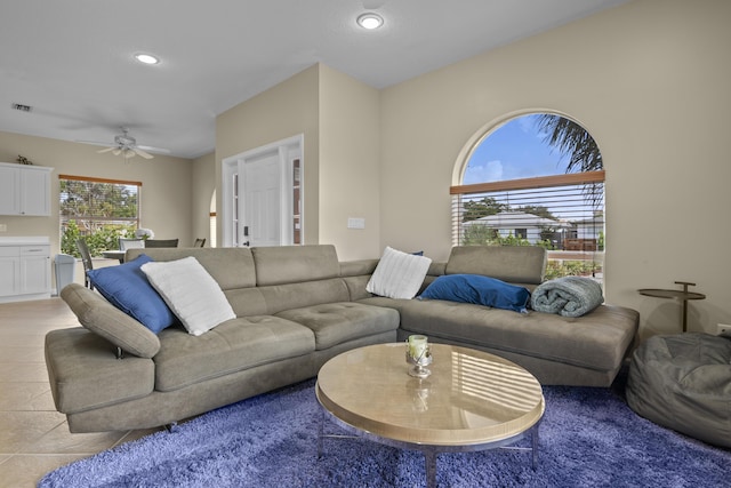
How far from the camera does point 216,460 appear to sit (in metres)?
1.58

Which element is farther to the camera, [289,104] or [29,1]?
[289,104]

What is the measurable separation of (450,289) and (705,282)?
175cm

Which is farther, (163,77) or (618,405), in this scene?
(163,77)

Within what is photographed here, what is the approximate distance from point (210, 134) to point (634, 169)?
19.9 ft

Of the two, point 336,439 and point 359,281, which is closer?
point 336,439

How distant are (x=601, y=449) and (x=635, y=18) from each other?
308cm

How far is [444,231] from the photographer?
13.1 feet

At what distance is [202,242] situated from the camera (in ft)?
20.1

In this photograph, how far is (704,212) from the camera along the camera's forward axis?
101 inches

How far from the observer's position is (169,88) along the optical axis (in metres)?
4.40

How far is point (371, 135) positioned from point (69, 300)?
351 centimetres

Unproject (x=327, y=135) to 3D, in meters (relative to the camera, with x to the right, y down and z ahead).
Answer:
(-0.41, -1.17, 3.91)

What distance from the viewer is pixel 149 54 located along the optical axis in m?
3.58

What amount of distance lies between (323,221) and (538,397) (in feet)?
9.41

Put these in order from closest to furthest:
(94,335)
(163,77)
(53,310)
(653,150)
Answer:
1. (94,335)
2. (653,150)
3. (163,77)
4. (53,310)

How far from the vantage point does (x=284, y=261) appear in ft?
10.2

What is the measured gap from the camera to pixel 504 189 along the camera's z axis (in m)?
3.57

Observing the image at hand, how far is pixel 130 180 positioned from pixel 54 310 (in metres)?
3.14

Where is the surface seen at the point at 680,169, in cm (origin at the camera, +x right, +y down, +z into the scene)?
(228, -54, 264)

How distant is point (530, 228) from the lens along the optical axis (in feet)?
11.3

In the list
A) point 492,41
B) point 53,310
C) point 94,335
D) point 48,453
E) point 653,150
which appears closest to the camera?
point 48,453

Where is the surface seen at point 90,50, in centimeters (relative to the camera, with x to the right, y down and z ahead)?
(-264, -186, 350)
